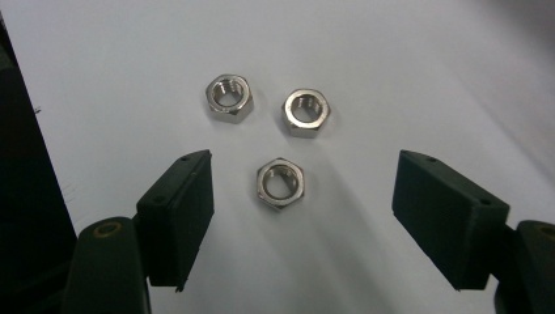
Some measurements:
gripper opening for the large hex nut at x=305, y=100 - 20 millimetres
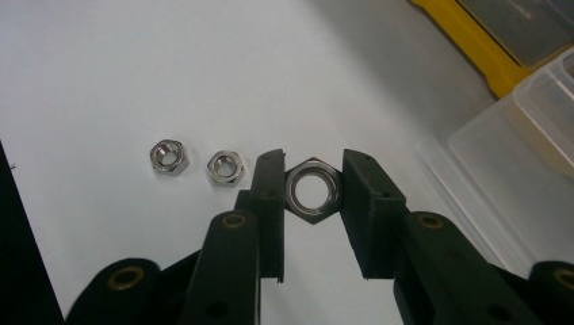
gripper opening for the small nut at x=169, y=161 - 23 millimetres
